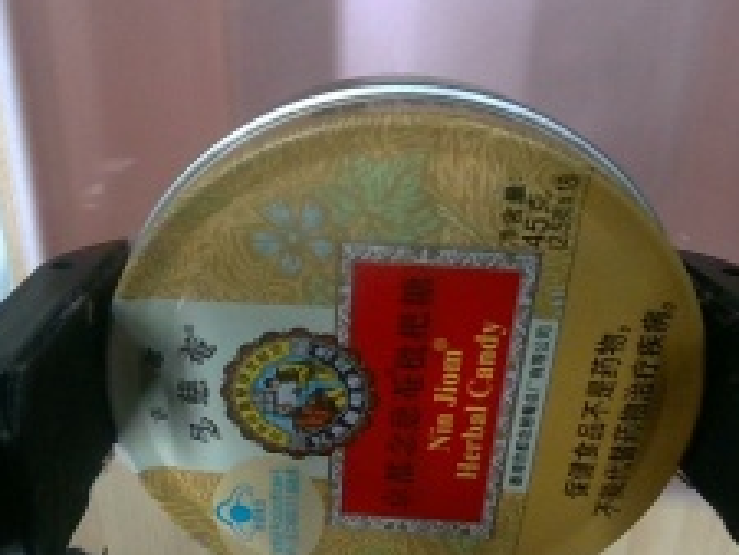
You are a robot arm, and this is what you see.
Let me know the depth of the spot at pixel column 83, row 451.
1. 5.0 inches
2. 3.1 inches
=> 2.
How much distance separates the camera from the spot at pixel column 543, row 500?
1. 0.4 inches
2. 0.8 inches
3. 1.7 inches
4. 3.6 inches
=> 4.
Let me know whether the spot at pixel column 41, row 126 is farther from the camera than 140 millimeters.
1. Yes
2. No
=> 1.
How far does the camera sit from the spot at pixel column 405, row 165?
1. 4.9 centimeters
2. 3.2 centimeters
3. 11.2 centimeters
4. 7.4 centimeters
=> 4.
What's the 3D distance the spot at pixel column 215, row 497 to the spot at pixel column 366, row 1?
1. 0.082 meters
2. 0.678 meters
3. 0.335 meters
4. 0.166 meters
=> 4.
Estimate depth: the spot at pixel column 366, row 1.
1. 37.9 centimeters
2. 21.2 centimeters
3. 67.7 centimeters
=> 2.
